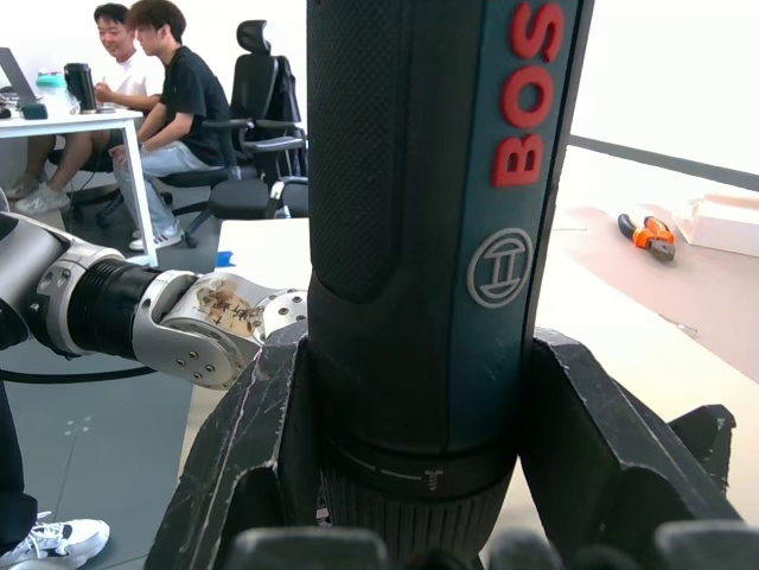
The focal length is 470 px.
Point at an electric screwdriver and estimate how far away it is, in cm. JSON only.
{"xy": [441, 100], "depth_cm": 5.4}
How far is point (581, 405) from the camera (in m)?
0.063
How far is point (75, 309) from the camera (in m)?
0.258
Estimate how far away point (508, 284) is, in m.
0.063
